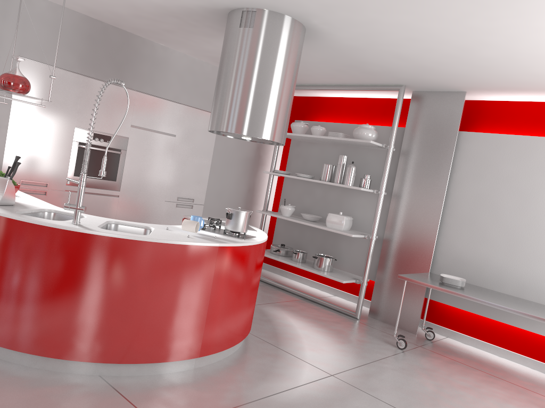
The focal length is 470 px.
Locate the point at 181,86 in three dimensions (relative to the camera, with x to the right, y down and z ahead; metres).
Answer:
(-1.06, -1.37, 5.52)

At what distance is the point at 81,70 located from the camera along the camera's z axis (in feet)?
15.3

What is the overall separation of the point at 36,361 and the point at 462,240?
3952 mm

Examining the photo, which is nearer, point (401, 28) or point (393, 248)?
point (401, 28)

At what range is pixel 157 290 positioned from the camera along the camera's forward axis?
2898mm

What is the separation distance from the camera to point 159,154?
17.9 ft

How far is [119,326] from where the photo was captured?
2833 mm

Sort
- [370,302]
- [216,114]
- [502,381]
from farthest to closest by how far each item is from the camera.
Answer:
[370,302]
[502,381]
[216,114]

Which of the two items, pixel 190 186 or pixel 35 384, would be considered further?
pixel 190 186

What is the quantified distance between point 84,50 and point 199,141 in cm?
170

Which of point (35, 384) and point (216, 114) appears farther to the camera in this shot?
point (216, 114)

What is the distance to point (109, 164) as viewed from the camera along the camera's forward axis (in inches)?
198

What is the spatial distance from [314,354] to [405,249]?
185 centimetres

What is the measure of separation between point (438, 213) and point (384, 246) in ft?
2.35

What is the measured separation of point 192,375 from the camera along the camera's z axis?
310cm

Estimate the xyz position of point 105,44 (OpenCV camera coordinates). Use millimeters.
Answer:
(-1691, -1615, 4783)

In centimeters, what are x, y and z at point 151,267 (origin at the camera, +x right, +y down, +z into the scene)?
(-73, 39, 286)

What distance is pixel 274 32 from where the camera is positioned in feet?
11.7

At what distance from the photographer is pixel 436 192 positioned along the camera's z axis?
4.99 m

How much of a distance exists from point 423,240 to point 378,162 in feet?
3.55

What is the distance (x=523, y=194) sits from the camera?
14.7 feet

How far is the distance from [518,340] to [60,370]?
13.7 ft

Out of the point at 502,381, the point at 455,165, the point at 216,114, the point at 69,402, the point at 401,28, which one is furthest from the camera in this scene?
the point at 455,165
